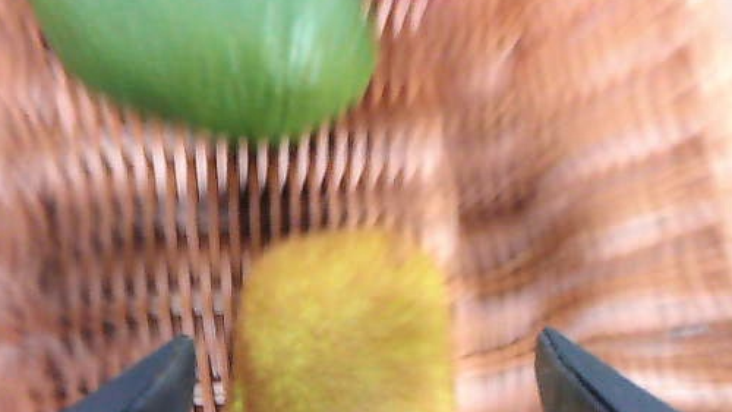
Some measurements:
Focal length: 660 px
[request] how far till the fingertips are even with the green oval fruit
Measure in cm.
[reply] About 3.8 cm
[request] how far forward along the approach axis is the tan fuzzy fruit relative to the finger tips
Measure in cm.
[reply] About 1.0 cm
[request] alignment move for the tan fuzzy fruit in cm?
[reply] 0.6 cm left, 1.6 cm down
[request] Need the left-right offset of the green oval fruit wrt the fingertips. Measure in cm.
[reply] 3.6 cm left
